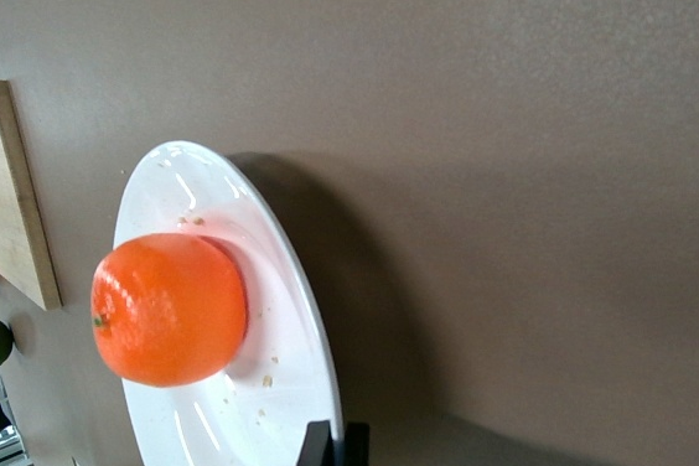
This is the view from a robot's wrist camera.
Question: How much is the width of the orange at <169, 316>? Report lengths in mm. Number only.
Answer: 64

